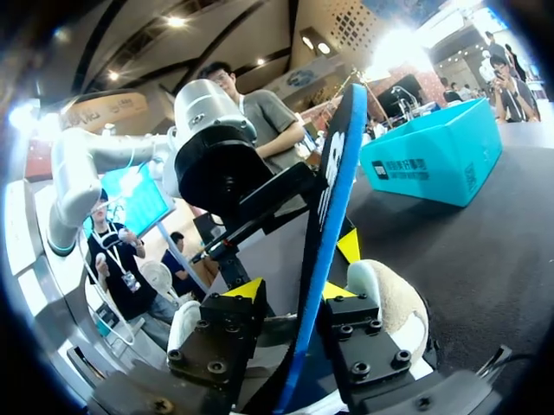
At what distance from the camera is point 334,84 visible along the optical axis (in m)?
5.10

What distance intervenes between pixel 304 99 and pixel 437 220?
275.69 inches

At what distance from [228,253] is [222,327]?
112 millimetres

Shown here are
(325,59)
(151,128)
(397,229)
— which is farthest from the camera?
(325,59)

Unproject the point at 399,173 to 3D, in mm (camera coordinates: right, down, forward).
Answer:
(253, -91, 358)

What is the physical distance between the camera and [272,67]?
16.266 feet

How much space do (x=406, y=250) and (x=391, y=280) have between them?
0.19 m

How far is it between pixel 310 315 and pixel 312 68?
277.93 inches

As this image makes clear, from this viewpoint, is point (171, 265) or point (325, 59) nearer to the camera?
point (171, 265)

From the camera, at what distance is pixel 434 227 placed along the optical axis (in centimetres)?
22.5

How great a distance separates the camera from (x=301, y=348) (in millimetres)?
63

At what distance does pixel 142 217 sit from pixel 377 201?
60.40 inches

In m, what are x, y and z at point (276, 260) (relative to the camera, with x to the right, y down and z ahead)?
(-0.036, 0.132, 0.489)

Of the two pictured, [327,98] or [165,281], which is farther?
[327,98]

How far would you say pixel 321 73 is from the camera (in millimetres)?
4901

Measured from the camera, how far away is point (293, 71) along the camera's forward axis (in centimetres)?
507.4

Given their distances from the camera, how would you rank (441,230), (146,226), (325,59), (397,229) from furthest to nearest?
(325,59) > (146,226) > (397,229) > (441,230)

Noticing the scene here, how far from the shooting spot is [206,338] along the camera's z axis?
5.3 cm

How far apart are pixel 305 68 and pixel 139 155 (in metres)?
6.76

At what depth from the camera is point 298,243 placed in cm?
51.8

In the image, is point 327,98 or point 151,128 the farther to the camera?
point 327,98

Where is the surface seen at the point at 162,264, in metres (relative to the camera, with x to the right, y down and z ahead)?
(-1.107, 0.455, 1.254)

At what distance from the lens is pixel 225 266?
16.4 cm
